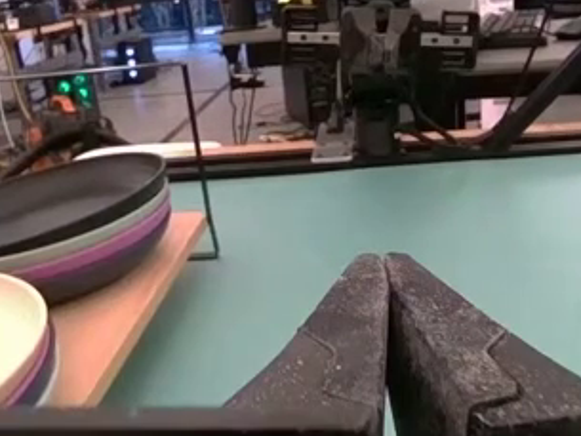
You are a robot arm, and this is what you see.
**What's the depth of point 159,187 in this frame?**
The depth of point 159,187 is 0.46 metres.

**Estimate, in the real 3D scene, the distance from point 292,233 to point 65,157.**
As the crow flies, point 292,233 to point 65,157 is 2.28 metres.

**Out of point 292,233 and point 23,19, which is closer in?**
Point 292,233 and point 23,19 differ in depth, and the closer of them is point 292,233.

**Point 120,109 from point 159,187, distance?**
Measured in 3D, the distance from point 120,109 to point 159,187 is 3.68 metres.

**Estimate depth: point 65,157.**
From the lens, point 65,157 is about 2.66 metres away.

